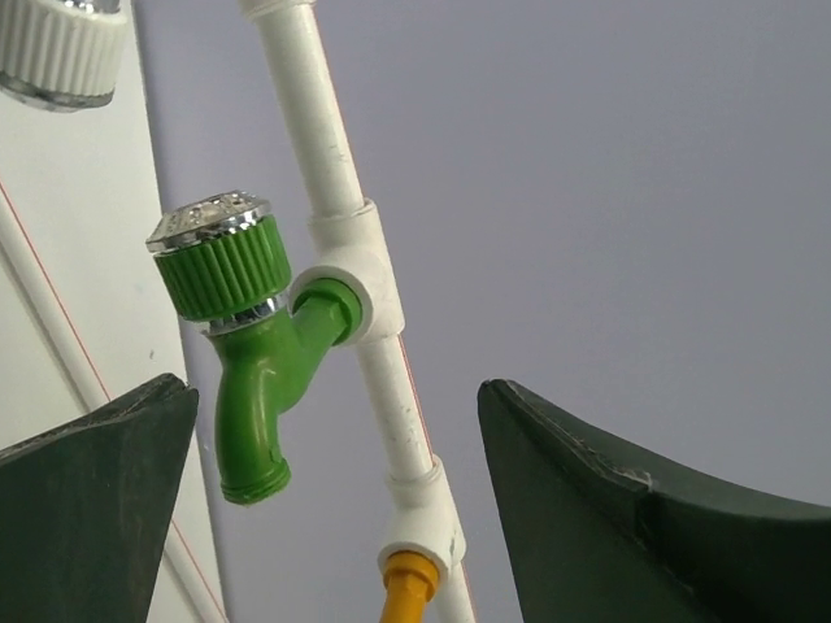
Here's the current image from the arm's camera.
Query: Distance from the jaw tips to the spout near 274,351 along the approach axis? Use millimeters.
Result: 16 mm.
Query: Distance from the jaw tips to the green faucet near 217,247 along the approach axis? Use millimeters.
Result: 29 mm.
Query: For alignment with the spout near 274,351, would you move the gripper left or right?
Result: Left.
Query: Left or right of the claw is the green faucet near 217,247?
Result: Left.
